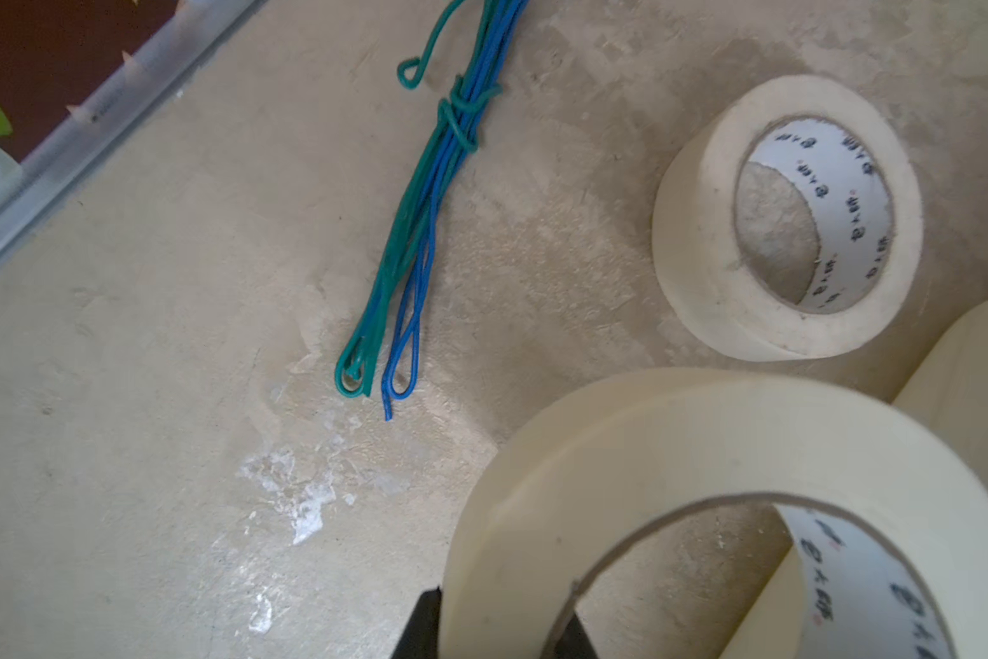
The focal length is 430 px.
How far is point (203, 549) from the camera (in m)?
0.180
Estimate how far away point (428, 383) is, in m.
0.195
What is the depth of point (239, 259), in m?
0.184
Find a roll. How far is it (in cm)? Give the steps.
Pixel: (800, 125)
Endpoints: (706, 128), (877, 333)
Apparent size = sqrt((877 - 706)^2 + (333 - 128)^2) = 267 px
True size: about 11.3 cm
Depth = focal length * true size / apparent size = 430 * 11.3 / 267 = 18.2 cm
